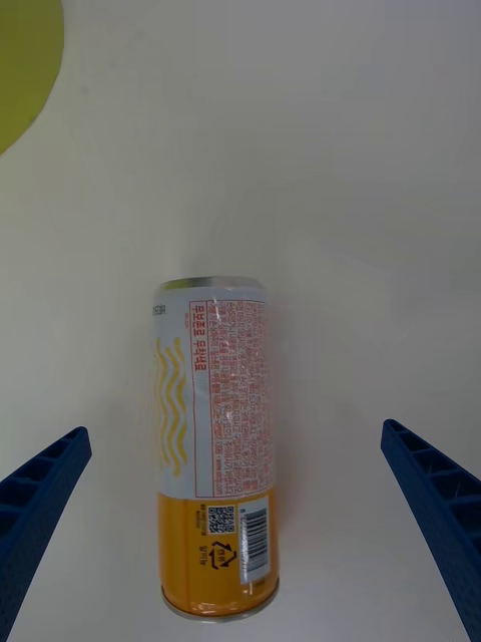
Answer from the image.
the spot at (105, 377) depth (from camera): 219mm
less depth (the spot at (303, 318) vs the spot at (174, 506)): The spot at (174, 506)
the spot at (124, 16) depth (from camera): 227mm
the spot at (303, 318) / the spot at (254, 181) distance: 76mm
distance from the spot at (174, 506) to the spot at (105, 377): 90mm
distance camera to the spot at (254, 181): 205mm
